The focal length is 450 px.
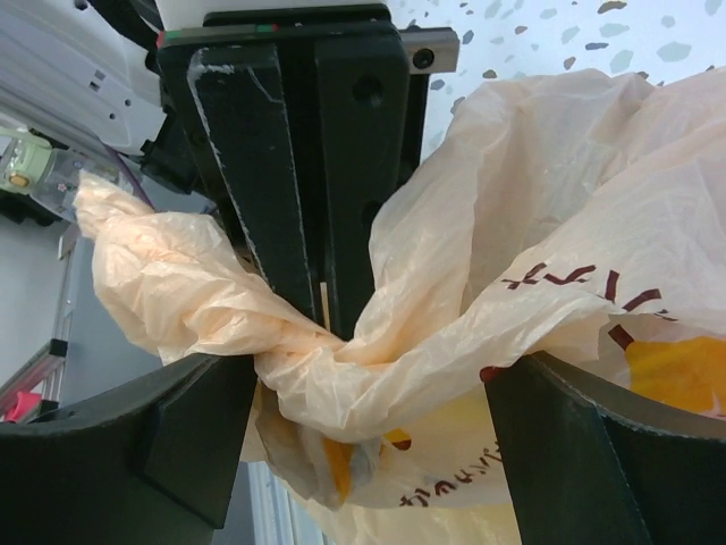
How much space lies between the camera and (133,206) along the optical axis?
0.491 ft

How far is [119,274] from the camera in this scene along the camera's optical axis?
4.99 inches

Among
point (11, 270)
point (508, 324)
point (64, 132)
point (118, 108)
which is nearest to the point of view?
point (508, 324)

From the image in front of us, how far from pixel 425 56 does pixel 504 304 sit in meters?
0.071

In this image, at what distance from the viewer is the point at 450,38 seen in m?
0.117

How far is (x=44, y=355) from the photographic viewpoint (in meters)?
0.712

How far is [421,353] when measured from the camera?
4.07 inches

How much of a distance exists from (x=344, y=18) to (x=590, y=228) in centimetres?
8.4

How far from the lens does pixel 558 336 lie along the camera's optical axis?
0.109 m

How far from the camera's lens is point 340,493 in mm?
130

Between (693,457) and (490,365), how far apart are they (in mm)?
52

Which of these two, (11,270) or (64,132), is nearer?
(64,132)

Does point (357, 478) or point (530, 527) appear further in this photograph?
point (357, 478)

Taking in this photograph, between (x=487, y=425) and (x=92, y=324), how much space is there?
0.760 m

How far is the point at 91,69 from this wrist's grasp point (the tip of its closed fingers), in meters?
0.366

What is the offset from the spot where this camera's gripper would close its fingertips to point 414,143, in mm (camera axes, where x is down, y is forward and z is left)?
(-64, 2, -16)

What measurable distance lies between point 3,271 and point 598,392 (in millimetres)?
1076

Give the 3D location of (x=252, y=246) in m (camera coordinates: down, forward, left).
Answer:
(-0.009, 0.123, 0.033)

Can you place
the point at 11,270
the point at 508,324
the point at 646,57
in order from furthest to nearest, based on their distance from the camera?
1. the point at 11,270
2. the point at 646,57
3. the point at 508,324

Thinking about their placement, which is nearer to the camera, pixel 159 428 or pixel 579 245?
pixel 159 428

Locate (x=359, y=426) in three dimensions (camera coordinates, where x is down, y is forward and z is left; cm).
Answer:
(3.5, 10.6, 0.3)

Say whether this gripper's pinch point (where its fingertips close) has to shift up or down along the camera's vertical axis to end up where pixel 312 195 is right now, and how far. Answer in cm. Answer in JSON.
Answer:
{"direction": "up", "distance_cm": 4.1}

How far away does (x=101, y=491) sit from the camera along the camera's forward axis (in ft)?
0.208

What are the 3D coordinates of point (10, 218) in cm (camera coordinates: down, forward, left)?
(-12.5, 90.2, 73.9)

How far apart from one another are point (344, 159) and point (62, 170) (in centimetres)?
79.1

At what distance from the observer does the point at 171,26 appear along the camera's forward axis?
113 millimetres

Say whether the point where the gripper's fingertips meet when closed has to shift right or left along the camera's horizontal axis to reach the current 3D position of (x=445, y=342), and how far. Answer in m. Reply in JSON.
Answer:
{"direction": "right", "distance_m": 0.018}
